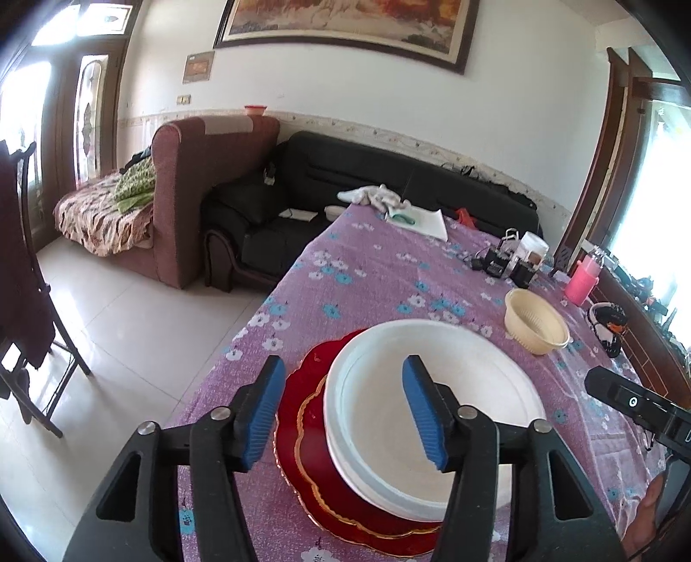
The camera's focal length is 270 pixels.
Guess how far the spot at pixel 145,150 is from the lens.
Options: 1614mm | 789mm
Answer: 1614mm
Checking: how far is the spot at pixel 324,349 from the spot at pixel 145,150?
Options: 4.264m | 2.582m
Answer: 2.582m
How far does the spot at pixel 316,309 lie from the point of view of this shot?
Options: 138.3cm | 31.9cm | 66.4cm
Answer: 31.9cm
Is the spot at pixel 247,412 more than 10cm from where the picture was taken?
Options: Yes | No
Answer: No
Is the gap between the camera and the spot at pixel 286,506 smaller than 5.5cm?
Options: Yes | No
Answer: No
